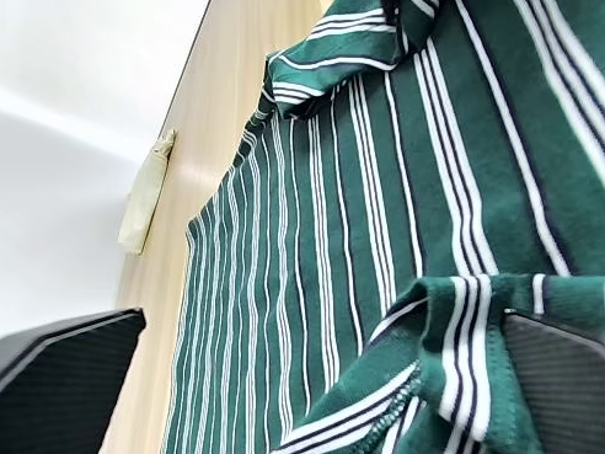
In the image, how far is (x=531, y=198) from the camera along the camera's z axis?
96 mm

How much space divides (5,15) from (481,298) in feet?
2.741

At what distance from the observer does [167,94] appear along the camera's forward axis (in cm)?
78.8

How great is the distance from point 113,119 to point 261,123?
638mm

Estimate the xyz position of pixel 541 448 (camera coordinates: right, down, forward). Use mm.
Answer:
(47, 44, 67)

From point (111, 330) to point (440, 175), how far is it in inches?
4.22

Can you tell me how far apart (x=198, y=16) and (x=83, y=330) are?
0.730 m

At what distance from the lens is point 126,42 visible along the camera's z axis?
70.8 cm

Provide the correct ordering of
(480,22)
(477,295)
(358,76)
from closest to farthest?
(477,295), (480,22), (358,76)

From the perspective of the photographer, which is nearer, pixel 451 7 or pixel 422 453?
pixel 422 453

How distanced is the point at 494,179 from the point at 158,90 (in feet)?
2.588

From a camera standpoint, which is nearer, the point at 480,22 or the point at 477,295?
the point at 477,295

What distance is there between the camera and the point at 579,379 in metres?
0.056

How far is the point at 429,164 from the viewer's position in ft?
0.437

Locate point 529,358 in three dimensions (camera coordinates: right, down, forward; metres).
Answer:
(0.045, 0.026, 0.070)

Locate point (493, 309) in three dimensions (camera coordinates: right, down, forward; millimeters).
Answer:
(48, 20, 89)

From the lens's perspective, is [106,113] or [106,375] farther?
[106,113]

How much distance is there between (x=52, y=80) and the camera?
2.440ft

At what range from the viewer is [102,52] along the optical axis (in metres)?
0.717

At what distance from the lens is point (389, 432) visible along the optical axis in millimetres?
96

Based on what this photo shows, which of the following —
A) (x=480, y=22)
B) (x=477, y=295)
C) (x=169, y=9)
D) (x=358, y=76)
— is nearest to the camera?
(x=477, y=295)

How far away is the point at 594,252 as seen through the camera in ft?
0.264
